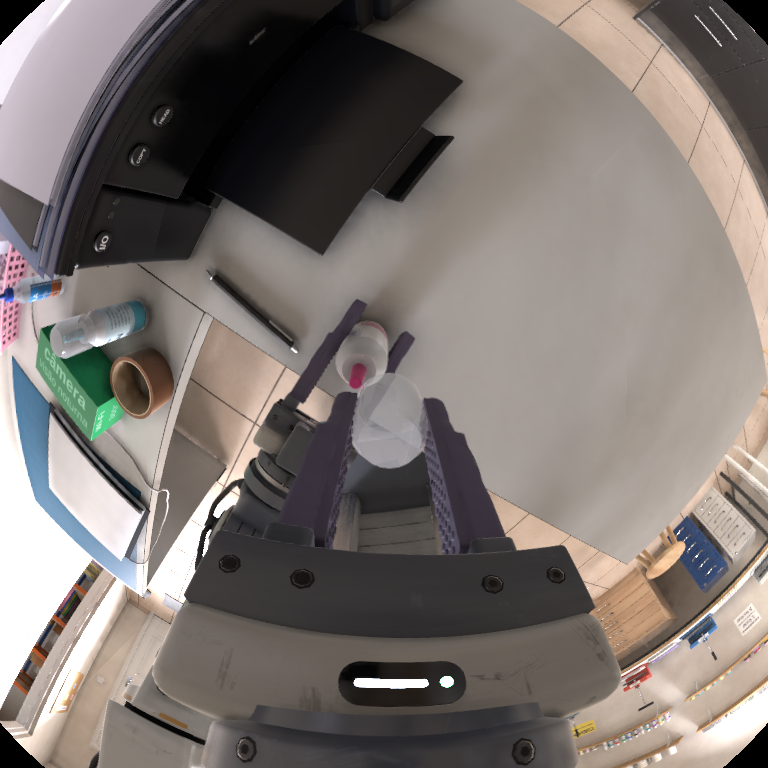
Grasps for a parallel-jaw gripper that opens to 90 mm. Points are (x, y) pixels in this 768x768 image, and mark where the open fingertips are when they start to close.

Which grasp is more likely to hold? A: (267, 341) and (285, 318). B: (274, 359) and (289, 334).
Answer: A

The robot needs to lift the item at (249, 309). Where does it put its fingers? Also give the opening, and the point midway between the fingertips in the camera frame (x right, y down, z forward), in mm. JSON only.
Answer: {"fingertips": [[247, 336], [271, 294]], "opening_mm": 53, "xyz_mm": [-128, -70, 293]}

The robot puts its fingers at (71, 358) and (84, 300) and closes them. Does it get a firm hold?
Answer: Yes

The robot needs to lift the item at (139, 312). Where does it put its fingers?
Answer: [[74, 304], [86, 361]]

